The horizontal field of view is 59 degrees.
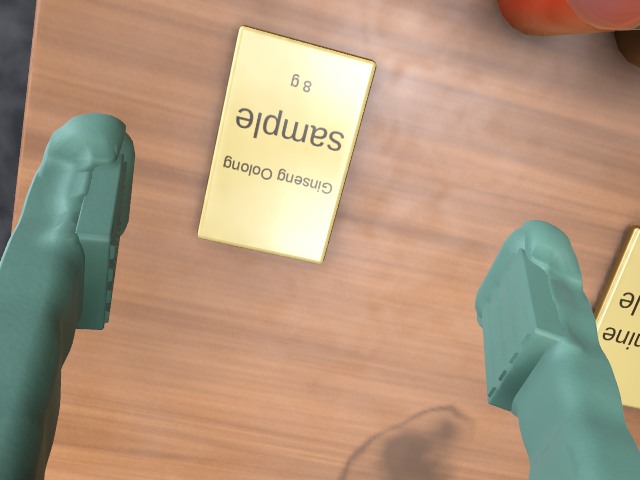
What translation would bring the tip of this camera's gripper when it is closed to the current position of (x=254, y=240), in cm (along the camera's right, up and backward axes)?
(-3.5, -0.4, -16.6)

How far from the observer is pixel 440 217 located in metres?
0.31

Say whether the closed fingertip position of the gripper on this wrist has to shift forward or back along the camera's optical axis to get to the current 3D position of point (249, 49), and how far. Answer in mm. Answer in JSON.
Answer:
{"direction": "forward", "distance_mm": 138}

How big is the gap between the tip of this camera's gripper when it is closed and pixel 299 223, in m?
0.17

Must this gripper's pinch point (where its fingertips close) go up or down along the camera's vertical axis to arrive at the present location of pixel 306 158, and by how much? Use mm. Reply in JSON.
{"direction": "up", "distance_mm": 38}

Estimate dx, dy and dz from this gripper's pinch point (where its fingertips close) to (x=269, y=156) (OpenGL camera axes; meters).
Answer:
(-0.026, 0.039, -0.153)

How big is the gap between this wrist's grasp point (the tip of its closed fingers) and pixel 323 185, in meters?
0.16

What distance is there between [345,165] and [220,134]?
0.07m

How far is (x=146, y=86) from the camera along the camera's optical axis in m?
0.28

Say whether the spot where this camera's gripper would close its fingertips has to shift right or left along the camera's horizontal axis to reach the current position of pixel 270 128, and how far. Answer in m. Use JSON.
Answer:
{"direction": "left", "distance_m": 0.025}

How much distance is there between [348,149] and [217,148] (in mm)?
66

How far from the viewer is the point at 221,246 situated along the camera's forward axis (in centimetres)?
31.0

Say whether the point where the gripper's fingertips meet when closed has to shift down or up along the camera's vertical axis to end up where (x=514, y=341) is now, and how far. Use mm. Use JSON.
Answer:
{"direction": "down", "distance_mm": 24}

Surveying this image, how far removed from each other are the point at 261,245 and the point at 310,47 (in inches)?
4.07

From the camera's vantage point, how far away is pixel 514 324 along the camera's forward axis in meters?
0.12

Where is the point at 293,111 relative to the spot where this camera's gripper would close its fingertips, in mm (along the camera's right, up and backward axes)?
(-13, 60, -148)

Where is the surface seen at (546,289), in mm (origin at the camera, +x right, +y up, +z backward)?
(47, -10, -117)

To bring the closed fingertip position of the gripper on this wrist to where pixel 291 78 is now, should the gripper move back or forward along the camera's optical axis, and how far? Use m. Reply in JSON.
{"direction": "forward", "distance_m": 0.143}

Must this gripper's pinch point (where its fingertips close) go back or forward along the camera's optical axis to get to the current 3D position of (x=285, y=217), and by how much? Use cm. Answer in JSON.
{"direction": "forward", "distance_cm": 16.4}

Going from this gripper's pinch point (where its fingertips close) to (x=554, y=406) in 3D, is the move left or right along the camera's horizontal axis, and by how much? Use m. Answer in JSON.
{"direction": "right", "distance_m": 0.041}
